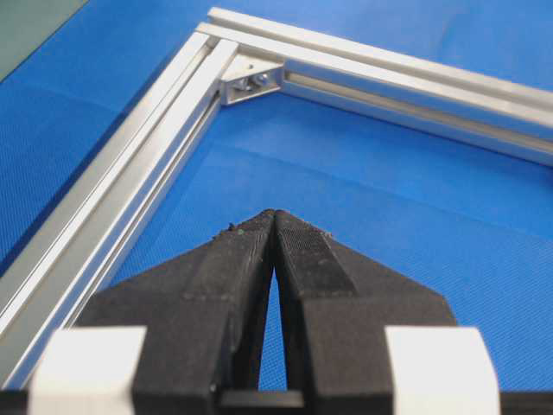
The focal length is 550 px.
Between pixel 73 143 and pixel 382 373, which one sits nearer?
pixel 382 373

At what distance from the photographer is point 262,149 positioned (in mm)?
310

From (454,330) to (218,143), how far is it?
0.826ft

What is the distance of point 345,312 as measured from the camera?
7.4 centimetres

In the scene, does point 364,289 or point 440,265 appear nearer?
point 364,289

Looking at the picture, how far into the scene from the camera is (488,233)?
0.28 meters

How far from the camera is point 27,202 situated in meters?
0.28

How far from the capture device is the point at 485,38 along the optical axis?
390 mm

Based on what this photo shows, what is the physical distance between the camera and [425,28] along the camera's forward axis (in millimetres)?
394

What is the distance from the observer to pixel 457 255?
273 millimetres

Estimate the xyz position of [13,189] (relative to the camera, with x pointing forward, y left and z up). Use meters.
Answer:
(0.285, 0.132, 0.007)

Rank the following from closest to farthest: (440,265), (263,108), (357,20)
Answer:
1. (440,265)
2. (263,108)
3. (357,20)

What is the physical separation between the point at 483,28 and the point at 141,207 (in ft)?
0.94

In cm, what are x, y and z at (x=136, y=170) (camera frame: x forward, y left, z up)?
(26.5, 6.3, 1.6)

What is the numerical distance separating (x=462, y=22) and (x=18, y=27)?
0.31 metres

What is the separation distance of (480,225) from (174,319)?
9.71 inches

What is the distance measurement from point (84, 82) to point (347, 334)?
0.31 m

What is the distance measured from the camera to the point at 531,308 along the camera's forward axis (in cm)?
25.7

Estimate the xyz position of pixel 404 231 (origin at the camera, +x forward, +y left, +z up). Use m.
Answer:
(0.280, -0.070, -0.014)

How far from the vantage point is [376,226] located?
11.06 inches

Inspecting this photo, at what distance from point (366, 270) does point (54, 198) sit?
22.7cm

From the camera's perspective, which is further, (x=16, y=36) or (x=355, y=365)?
(x=16, y=36)

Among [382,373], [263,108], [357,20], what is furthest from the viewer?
[357,20]
